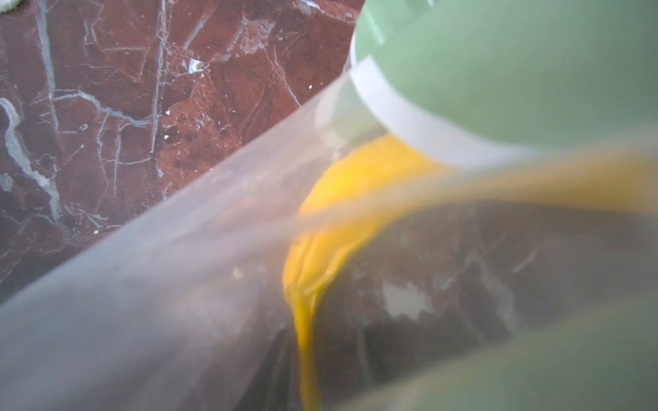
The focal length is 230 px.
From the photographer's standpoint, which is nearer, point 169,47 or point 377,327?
point 377,327

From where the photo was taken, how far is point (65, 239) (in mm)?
130

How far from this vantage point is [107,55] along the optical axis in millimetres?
159

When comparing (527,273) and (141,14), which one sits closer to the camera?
(527,273)

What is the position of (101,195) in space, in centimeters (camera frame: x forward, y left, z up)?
(13.4, 12.7, 0.7)

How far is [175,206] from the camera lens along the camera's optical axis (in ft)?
0.408

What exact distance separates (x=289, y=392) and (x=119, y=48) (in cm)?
22.3

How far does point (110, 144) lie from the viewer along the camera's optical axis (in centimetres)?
14.1

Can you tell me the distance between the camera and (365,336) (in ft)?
0.285

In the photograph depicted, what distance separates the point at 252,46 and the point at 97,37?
120mm

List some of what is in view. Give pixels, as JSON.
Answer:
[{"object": "bag", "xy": [177, 284]}]

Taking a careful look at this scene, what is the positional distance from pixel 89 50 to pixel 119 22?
0.028 meters

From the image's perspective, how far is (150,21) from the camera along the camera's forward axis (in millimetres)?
161

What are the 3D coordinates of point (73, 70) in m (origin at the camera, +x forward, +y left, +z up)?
(0.161, 0.173, 0.089)

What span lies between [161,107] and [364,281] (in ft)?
0.500

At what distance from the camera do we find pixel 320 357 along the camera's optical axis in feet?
0.319

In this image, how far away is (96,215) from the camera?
0.131 m

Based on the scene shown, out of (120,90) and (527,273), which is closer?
(527,273)
